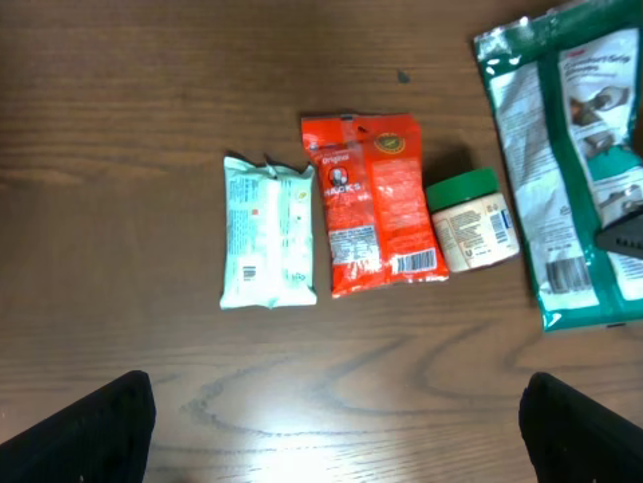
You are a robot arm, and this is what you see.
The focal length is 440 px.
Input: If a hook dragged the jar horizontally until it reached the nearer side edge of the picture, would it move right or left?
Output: Right
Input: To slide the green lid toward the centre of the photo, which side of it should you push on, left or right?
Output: Right
